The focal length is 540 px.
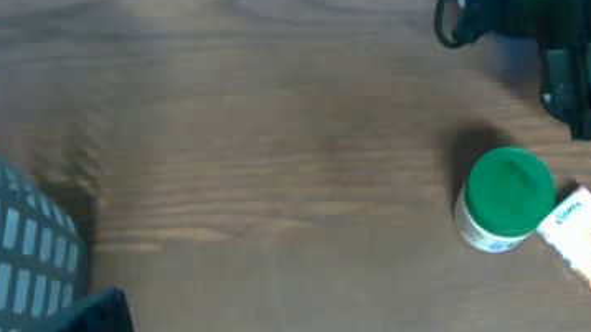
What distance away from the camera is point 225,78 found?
553 mm

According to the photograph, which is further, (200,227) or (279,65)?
(279,65)

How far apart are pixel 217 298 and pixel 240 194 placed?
9.2 cm

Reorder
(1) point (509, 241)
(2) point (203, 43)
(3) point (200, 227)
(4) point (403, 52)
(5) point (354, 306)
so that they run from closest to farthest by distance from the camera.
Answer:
(1) point (509, 241), (5) point (354, 306), (3) point (200, 227), (4) point (403, 52), (2) point (203, 43)

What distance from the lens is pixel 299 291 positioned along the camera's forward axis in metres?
0.47

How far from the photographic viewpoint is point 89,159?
54.3 centimetres

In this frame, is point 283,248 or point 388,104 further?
point 388,104

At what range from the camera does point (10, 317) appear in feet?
1.19

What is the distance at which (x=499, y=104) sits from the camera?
0.50 m

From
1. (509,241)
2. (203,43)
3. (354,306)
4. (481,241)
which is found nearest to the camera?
(509,241)

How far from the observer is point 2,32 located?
0.61 metres

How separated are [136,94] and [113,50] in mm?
62

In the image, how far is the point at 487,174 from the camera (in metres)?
0.40

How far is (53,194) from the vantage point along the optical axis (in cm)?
53.6

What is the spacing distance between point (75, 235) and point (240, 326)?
15.2cm

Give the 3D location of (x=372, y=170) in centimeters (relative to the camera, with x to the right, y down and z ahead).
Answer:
(7.3, 0.4, 49.7)

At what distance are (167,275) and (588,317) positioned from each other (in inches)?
14.20

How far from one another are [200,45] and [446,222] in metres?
0.31

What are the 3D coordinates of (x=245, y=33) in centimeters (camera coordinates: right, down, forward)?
(-5.1, -13.8, 56.8)

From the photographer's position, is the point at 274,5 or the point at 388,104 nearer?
the point at 388,104

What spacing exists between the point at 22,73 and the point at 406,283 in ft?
1.44

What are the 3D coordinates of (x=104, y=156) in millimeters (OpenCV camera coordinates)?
(-177, -11, 542)

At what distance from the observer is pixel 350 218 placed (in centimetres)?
48.5
